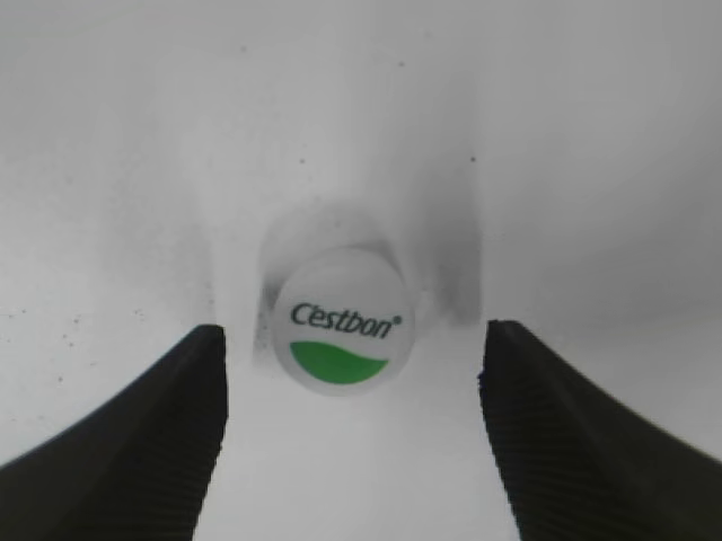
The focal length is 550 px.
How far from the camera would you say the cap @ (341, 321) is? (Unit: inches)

4.3 in.

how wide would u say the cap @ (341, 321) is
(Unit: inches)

1.1 in.

